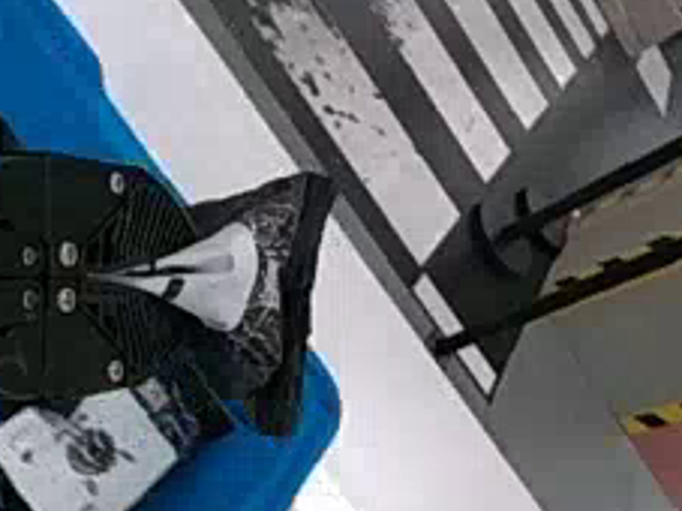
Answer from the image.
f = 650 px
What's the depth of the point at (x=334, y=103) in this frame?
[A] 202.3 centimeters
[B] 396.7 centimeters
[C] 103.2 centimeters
[A]
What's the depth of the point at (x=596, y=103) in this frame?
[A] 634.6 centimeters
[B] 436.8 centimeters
[B]
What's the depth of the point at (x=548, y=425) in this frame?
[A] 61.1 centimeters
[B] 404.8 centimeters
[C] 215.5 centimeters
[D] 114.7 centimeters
[C]
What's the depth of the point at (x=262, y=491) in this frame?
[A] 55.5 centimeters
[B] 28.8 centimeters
[B]
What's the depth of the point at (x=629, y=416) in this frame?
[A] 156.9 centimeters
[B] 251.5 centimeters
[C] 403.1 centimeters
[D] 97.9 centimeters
[B]
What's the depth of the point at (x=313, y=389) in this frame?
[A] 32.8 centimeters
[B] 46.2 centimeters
[A]
